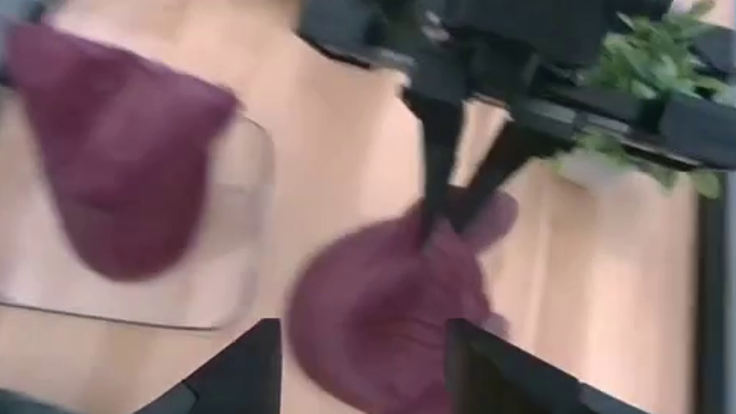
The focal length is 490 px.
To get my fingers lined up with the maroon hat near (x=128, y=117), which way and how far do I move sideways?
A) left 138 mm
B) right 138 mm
A
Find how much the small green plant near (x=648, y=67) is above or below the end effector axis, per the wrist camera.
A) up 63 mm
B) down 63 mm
A
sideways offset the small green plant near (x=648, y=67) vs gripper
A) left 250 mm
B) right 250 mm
B
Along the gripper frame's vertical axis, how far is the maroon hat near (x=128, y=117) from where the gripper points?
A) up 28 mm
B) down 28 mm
A
